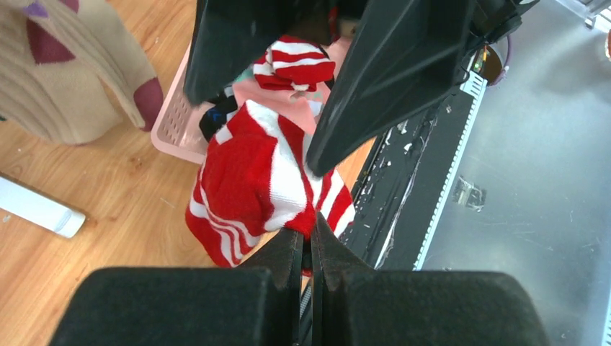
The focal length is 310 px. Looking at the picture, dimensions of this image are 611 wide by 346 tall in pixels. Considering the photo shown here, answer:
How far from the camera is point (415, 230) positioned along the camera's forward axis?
0.467m

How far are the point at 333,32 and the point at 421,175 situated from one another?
1.177ft

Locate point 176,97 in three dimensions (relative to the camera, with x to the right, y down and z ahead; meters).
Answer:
(-0.156, -0.092, 0.361)

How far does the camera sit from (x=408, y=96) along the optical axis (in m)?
0.142

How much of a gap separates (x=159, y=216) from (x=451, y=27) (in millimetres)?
385

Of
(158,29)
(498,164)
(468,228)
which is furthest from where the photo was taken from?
(498,164)

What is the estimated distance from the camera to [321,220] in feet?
0.403

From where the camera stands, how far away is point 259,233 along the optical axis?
12.7 centimetres

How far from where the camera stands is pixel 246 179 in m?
0.118

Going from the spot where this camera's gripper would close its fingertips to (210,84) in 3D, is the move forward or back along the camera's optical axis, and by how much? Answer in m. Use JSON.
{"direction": "forward", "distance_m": 0.021}

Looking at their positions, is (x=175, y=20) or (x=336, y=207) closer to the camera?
(x=336, y=207)

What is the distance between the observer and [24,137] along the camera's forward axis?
0.380 m

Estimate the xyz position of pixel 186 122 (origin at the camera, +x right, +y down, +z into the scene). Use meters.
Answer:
(-0.169, -0.073, 0.423)

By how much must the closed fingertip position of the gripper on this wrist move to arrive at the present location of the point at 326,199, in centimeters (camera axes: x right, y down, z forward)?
(0.9, -0.6, 1.4)

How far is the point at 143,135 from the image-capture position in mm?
412

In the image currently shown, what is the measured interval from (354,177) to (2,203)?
428 mm

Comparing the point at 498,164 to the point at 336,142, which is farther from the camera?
the point at 498,164

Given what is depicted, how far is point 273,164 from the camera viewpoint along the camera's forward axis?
0.392ft

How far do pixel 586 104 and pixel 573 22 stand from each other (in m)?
0.188

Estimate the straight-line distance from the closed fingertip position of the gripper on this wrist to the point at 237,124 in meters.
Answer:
0.054

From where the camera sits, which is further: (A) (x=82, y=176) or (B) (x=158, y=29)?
(B) (x=158, y=29)

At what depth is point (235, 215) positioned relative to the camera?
0.127 meters

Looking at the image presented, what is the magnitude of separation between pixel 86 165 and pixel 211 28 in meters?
0.335

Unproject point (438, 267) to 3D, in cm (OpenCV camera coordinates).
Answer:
(19.1, 13.7, 46.3)

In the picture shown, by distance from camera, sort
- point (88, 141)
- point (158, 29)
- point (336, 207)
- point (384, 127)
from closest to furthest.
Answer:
point (384, 127) → point (336, 207) → point (88, 141) → point (158, 29)

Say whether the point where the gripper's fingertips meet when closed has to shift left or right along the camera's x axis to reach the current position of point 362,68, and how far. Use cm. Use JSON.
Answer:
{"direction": "right", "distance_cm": 1.9}

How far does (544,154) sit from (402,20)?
0.591 m
